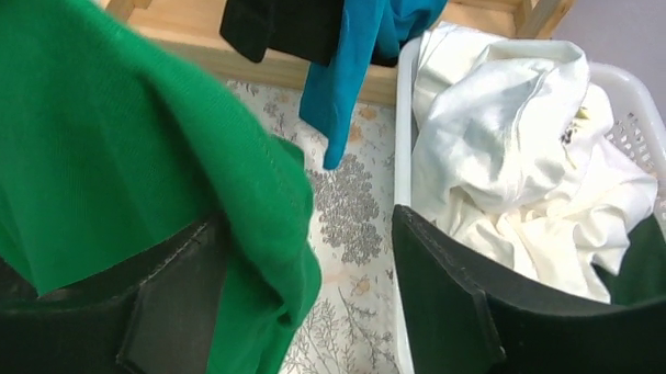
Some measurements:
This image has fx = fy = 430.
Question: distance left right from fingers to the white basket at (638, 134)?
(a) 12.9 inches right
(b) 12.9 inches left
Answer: (a)

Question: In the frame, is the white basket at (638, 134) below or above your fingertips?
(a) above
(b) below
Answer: (a)

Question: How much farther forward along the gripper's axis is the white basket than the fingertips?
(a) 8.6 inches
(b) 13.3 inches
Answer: (a)

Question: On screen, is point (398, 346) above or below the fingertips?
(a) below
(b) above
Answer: (a)

